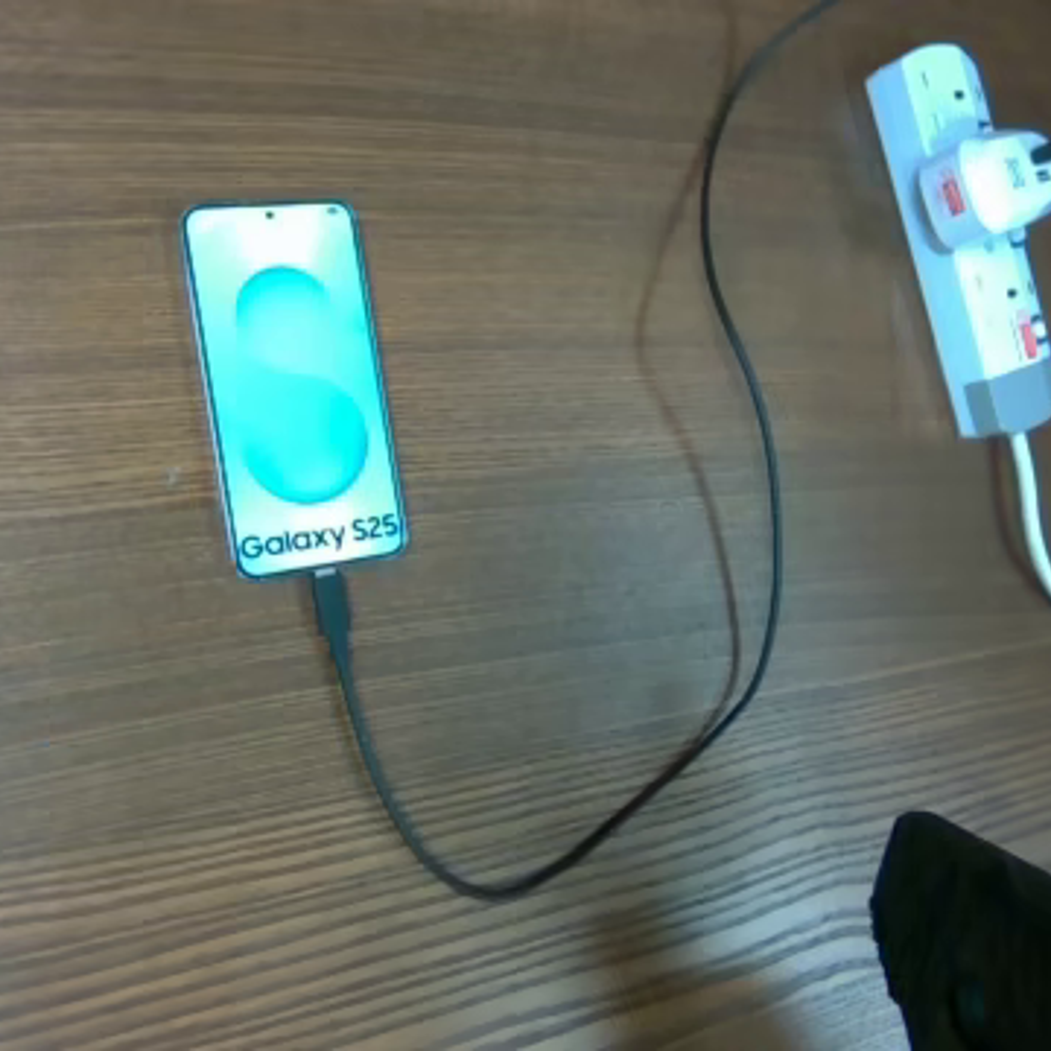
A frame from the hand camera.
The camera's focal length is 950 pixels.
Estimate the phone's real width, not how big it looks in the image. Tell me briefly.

6.9 cm, roughly.

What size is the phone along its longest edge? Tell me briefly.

Estimated 14.4 cm.

